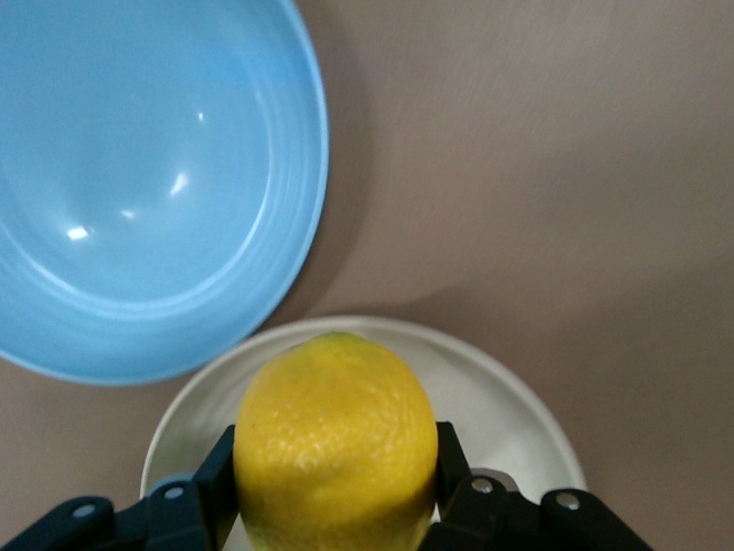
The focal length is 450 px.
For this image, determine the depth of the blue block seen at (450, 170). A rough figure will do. I can't tell, because I don't see any blue block.
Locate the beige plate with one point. (504, 413)
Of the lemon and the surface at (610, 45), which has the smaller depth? It looks like the lemon is nearer.
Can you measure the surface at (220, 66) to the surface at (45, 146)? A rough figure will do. My estimate is 8 cm.
